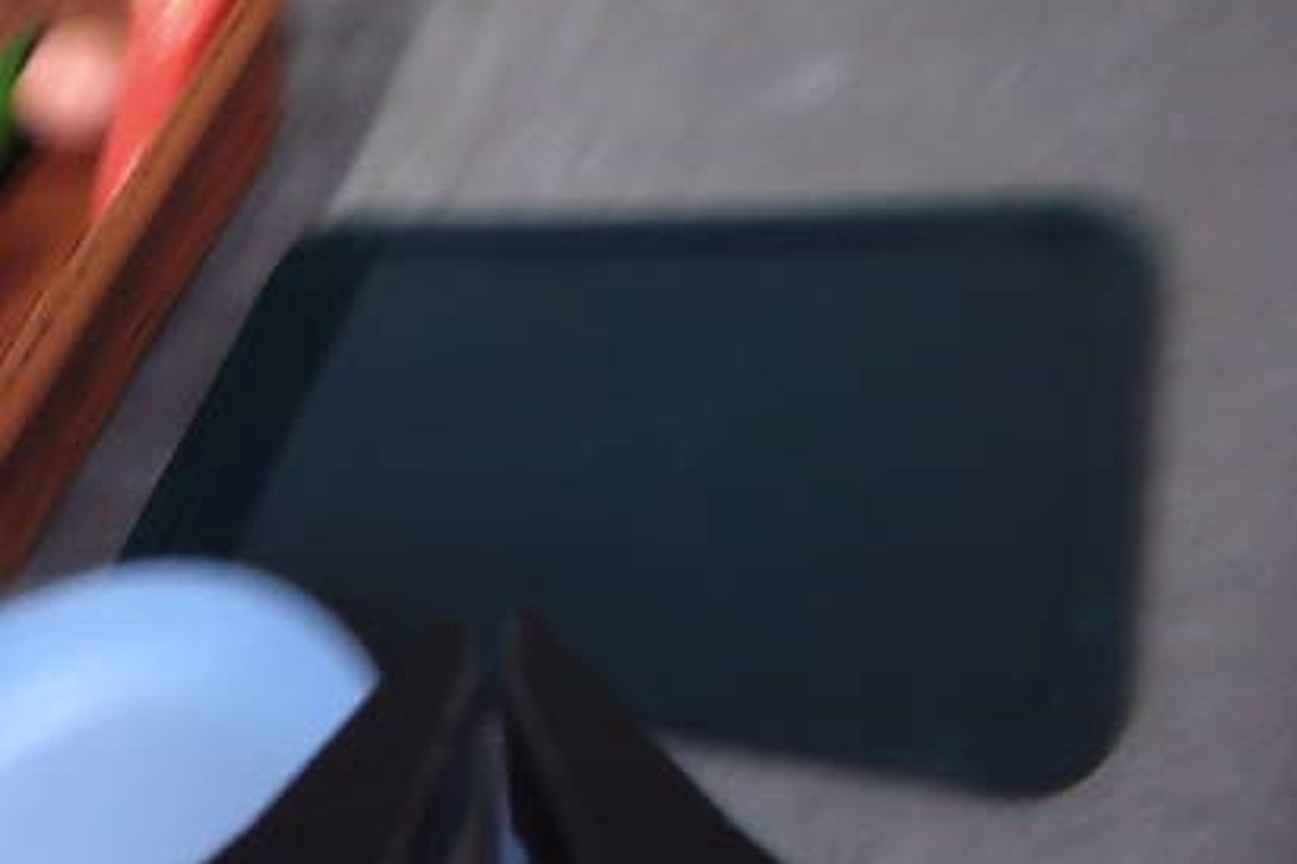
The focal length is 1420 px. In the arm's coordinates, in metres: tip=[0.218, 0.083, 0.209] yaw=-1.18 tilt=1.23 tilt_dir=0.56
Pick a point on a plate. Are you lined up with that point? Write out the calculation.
Plate: pixel (23, 792)
Where the gripper would land if lowered straight down: below the picture
Gap right in the picture ≈ -0.215 m
Gap up in the picture ≈ 0.123 m
Picture right, in the arm's axes = (cos(yaw), sin(yaw)) = (cos(-1.18), sin(-1.18)) = (0.381, -0.925)
Picture up, in the arm's axes = (-sin(yaw), cos(yaw)) = (0.925, 0.381)
Move = gap right × picture right + gap up × picture up = -0.215 × (0.381, -0.925) + 0.123 × (0.925, 0.381) = (0.032, 0.246) m
Target = tip + move = (0.218, 0.083) + (0.032, 0.246) = (0.250, 0.329) m
Length of the move = √(0.032² + 0.246²) = 0.248 m
Lined up (within 0.02 m)? 0.248 ≥ 0.02, so no
